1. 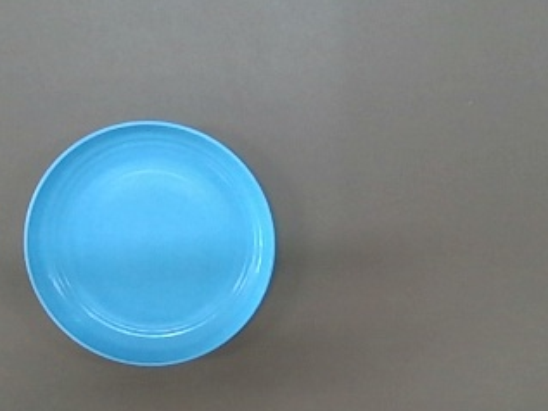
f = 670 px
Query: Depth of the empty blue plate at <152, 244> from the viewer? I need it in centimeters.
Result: 54.0 centimeters
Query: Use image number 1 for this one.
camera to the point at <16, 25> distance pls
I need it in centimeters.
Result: 51.3 centimeters
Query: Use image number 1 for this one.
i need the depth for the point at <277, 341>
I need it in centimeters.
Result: 56.7 centimeters
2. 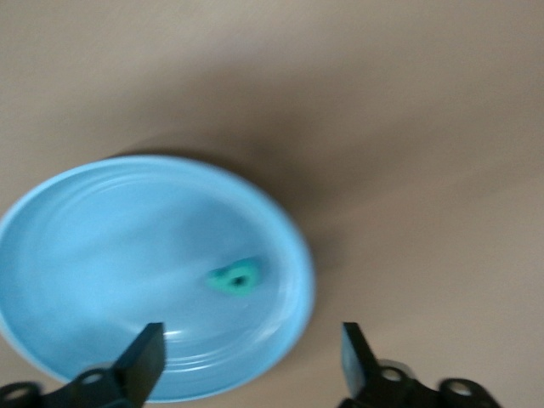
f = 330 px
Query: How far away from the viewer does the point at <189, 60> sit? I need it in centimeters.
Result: 17.7 centimeters
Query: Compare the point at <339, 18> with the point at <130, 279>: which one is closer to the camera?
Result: the point at <339, 18>
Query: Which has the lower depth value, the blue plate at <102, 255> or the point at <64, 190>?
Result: the point at <64, 190>
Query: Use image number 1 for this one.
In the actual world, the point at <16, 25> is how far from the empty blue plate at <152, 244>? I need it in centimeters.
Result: 20.2 centimeters
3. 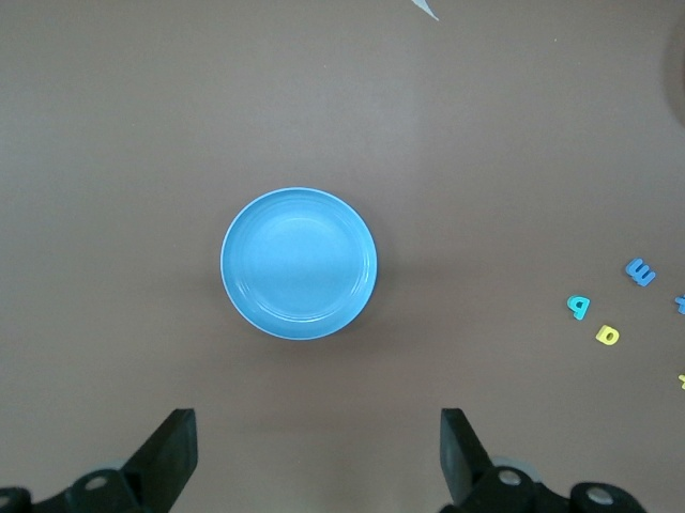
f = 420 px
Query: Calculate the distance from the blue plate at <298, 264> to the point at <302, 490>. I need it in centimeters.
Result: 34.2 centimeters
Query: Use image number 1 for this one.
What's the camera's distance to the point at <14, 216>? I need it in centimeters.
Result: 53.1 centimeters
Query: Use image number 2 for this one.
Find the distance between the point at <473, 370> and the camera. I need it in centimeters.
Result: 32.0 centimeters
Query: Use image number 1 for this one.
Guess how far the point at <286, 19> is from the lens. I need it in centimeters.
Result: 53.4 centimeters
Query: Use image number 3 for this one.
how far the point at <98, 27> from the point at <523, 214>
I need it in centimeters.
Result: 57.3 centimeters
